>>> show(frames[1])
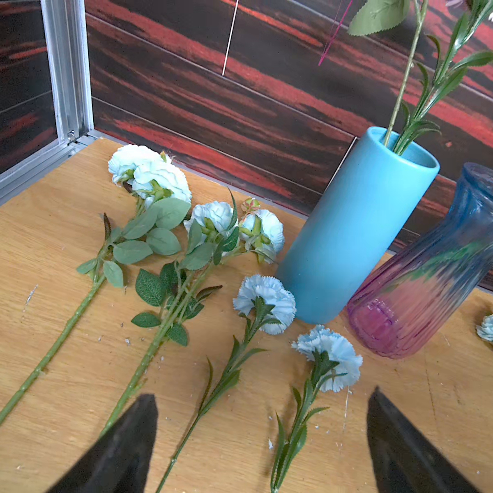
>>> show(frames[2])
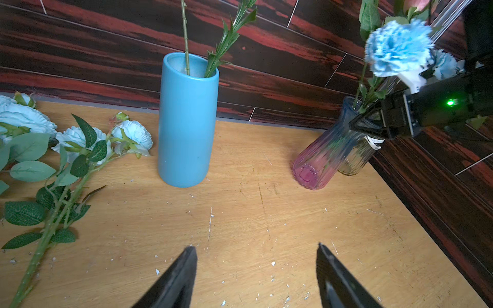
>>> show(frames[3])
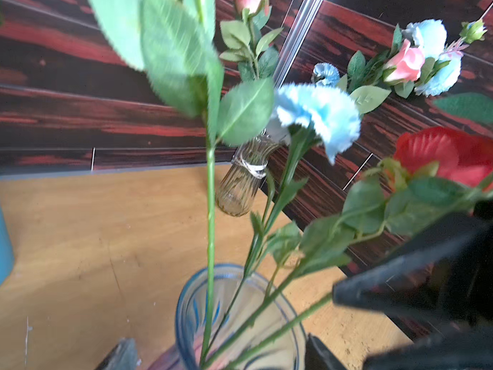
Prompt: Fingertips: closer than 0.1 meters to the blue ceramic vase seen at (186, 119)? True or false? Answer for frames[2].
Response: False

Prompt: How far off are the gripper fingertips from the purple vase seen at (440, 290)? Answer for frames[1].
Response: Approximately 0.275 meters.

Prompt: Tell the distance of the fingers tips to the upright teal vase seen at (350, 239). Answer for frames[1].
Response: approx 0.208 meters

